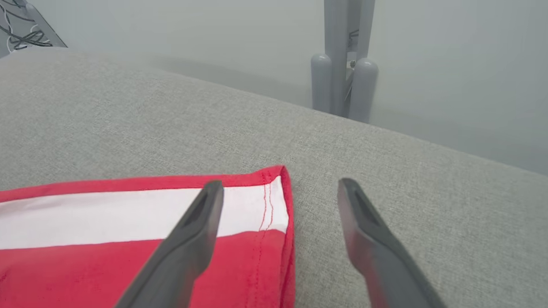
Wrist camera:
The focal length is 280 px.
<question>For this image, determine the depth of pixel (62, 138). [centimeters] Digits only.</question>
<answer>29.0</answer>
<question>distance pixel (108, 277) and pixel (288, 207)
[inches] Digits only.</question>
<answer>5.3</answer>
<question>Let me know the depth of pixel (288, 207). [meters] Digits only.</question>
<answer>0.205</answer>
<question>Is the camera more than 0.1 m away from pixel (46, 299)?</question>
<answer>Yes.</answer>
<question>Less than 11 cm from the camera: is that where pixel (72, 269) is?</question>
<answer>No.</answer>
